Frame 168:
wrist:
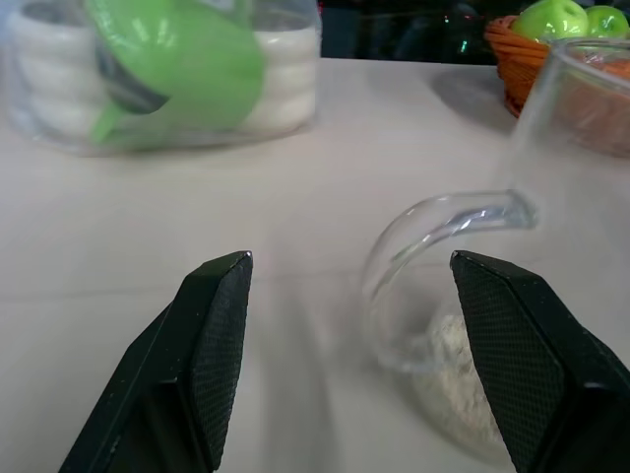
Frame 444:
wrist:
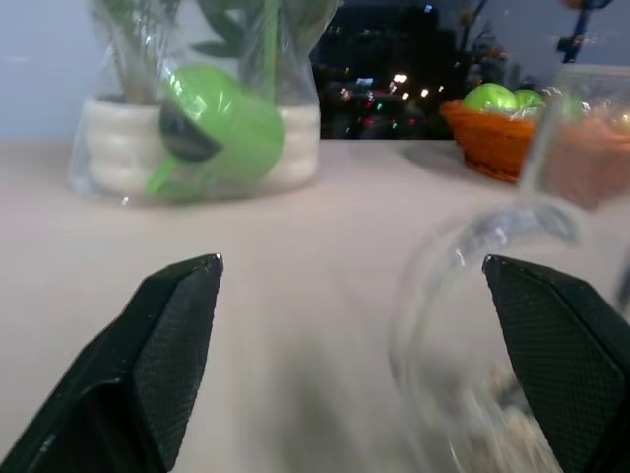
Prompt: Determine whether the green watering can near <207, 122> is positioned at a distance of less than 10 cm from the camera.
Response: no

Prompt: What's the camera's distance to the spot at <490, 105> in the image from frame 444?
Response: about 47.2 cm

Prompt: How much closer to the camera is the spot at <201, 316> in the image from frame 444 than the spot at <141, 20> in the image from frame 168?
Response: 9.4 cm

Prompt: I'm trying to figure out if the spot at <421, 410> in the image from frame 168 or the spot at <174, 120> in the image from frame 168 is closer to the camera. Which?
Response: the spot at <421, 410> in the image from frame 168

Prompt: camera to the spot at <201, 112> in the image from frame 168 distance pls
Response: about 22.2 cm

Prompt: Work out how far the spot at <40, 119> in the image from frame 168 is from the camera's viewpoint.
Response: about 25.6 cm

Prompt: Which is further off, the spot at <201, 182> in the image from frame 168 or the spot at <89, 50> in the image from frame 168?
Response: the spot at <201, 182> in the image from frame 168

